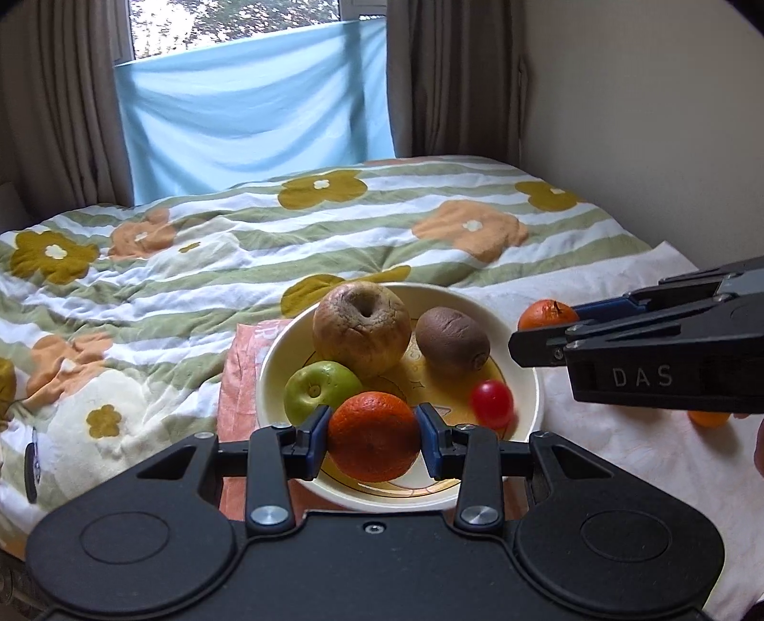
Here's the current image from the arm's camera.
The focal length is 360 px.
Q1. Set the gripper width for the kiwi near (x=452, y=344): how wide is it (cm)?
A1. About 4.9 centimetres

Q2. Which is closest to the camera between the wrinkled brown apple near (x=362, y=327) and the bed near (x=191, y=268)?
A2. The wrinkled brown apple

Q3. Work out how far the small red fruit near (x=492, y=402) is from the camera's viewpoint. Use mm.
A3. About 224 millimetres

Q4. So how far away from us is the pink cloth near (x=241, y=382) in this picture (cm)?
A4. About 26.8 centimetres

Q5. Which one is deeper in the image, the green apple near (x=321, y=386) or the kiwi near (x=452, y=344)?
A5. The kiwi

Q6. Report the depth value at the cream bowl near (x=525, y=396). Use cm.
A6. About 22.9 centimetres

